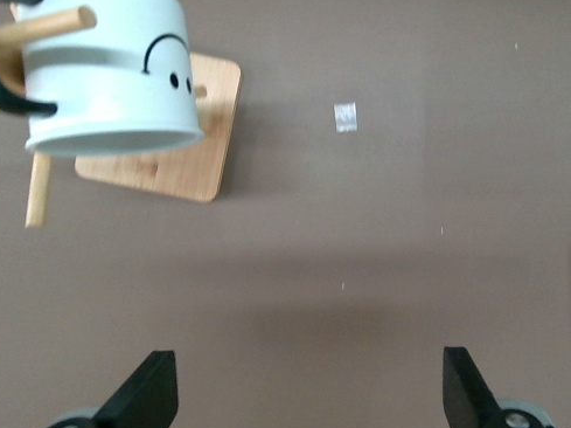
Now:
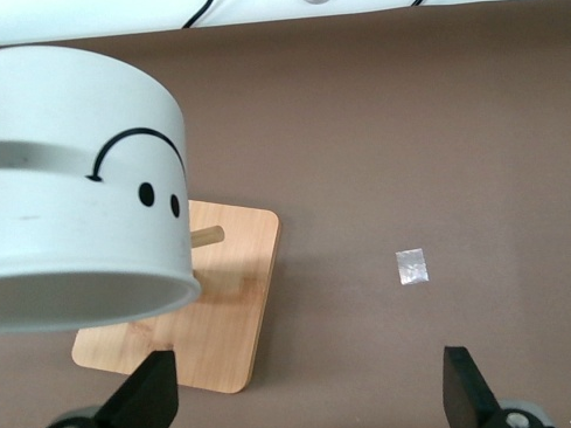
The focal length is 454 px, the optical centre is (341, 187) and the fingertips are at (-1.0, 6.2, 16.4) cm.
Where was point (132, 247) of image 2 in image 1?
[169, 114]
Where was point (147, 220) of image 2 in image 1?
[176, 97]
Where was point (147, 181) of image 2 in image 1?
[173, 72]
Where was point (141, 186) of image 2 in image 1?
[171, 75]
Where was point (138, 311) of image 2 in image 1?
[156, 144]
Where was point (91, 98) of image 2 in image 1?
[135, 14]
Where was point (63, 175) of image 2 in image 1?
[127, 70]
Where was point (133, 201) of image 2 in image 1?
[168, 86]
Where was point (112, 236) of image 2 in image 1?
[159, 108]
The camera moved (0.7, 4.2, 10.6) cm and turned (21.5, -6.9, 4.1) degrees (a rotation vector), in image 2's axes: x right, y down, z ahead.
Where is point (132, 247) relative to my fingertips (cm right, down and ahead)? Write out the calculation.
Same point in image 1: (169, 114)
Lens distortion: small
Corrected for the turn = (169, 114) rotated by (-21.5, 6.9, -4.1) degrees = (229, 297)
Disparity in x = 229 - 132 = 97 px
Pixels from centre = 229 - 341 = -112 px
Depth = (focal length * move right - pixels from centre * move ahead) / disparity = (454 * 0.7 - (-112) * 10.6) / 97 = (317.8 - (-1187.2)) / 97 = 1505 / 97 = 15.5 cm
Right of the camera = (x - centre x) * depth / focal length = (132 - 341) * 15.5 / 454 = -7.1 cm
Down from the camera = (y - centre y) * depth / focal length = (247 - 187) * 15.5 / 454 = 2.0 cm
Offset = (right, down, depth) - fingertips = (-7.1, 2.0, 15.5) - (-1.0, 6.2, 16.4) = (-6.1, -4.2, -0.9) cm
Would the fingertips close on that exact spot? no
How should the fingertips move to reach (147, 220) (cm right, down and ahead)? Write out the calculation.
Same point in image 1: (176, 97)
Lens distortion: small
Corrected for the turn = (176, 97) rotated by (-21.5, 6.9, -4.1) degrees = (236, 279)
Disparity in x = 236 - 147 = 89 px
Pixels from centre = 236 - 341 = -105 px
Depth = (focal length * move right - pixels from centre * move ahead) / disparity = (454 * 0.7 - (-105) * 10.6) / 89 = (317.8 - (-1113)) / 89 = 1430.8 / 89 = 16.1 cm
Right of the camera = (x - centre x) * depth / focal length = (147 - 341) * 16.1 / 454 = -6.9 cm
Down from the camera = (y - centre y) * depth / focal length = (220 - 187) * 16.1 / 454 = 1.2 cm
Offset = (right, down, depth) - fingertips = (-6.9, 1.2, 16.1) - (-1.0, 6.2, 16.4) = (-5.9, -5.0, -0.3) cm
Would the fingertips close on that exact spot? no
